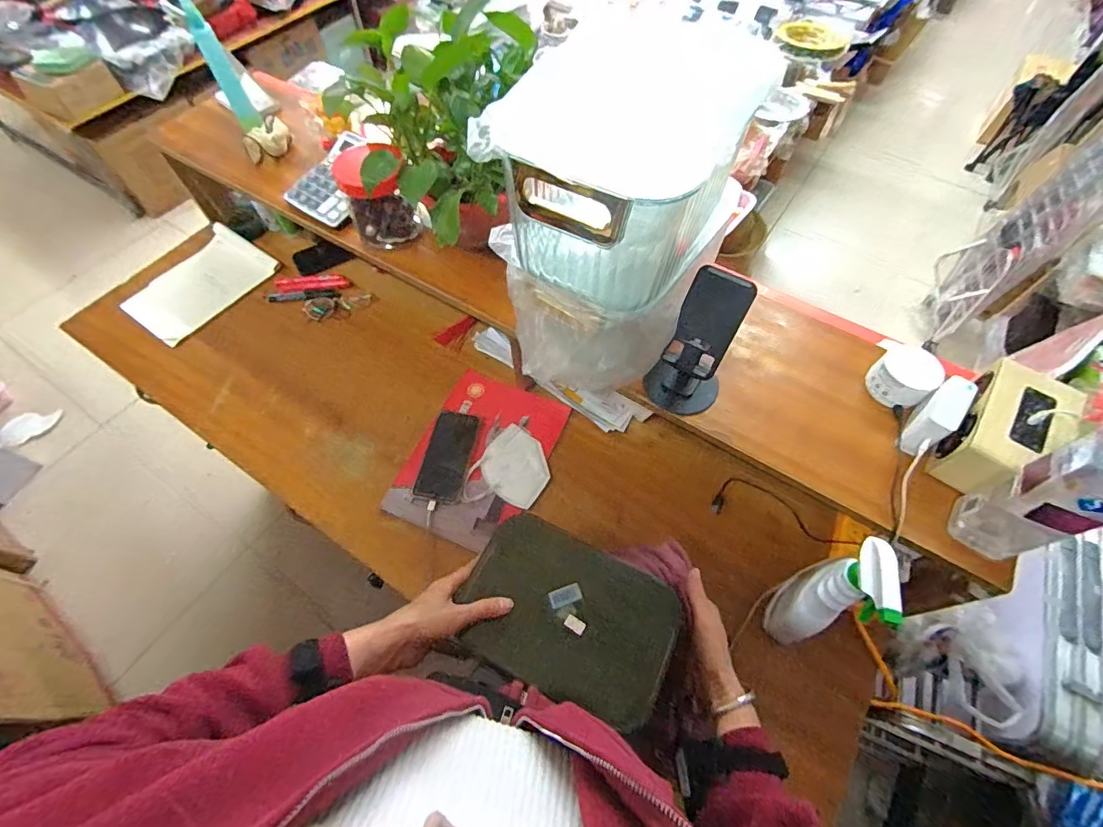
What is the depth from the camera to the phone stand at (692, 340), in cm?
56.5
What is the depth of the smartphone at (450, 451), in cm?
78.1
